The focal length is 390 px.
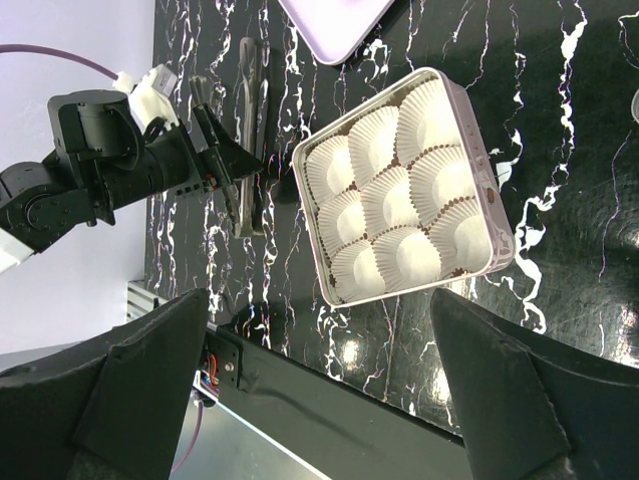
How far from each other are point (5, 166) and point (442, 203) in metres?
0.728

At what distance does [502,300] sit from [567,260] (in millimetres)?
63

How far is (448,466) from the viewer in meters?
0.379

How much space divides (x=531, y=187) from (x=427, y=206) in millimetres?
87

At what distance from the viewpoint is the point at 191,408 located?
0.696 meters

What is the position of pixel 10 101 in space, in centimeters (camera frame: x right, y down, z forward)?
(-52.1, -23.3, 66.2)

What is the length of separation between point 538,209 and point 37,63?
809 millimetres

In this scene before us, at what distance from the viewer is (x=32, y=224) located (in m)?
0.348

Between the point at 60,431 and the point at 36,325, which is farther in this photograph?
the point at 36,325

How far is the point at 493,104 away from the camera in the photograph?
0.348 metres

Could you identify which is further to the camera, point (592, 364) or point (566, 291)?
point (566, 291)

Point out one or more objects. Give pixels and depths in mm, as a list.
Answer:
- pink lid (334, 24): 461 mm
- black rail (329, 401): 480 mm

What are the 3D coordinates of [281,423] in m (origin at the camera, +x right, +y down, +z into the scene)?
(-0.053, 0.253, 0.537)

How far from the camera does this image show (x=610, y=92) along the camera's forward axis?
0.292 m

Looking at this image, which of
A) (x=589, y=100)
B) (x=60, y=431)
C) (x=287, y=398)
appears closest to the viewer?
(x=60, y=431)

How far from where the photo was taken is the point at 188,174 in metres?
0.463

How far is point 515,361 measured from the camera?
0.083 meters

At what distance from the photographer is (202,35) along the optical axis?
25.62 inches
